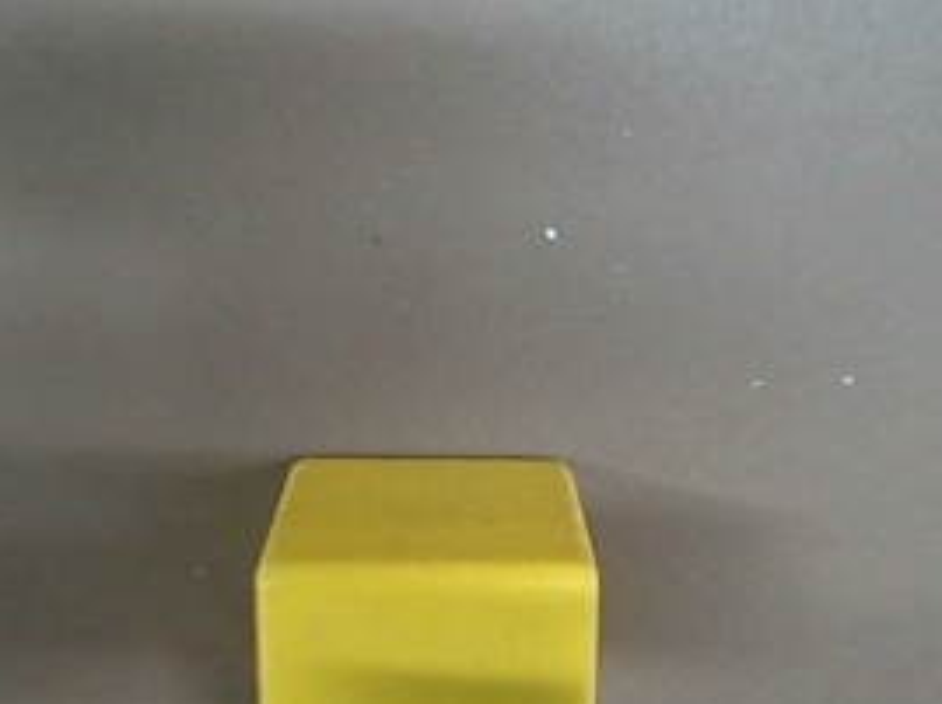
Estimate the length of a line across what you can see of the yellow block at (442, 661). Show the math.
Actual size ≈ 4.9 cm
Endpoints: (260, 661), (593, 661)
Size in the image = 593 − 260 = 333 px
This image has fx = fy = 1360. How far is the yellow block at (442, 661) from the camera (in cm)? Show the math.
Distance from the camera = focal length × actual size / size in the image = 1360 × 4.9 / 333 = 20.0 cm
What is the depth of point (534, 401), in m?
0.24
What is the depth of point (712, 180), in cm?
23.0
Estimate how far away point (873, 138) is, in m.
0.23
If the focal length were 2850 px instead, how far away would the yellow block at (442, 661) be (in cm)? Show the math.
Distance from the camera = focal length × actual size / size in the image = 2850 × 4.9 / 333 = 41.9 cm
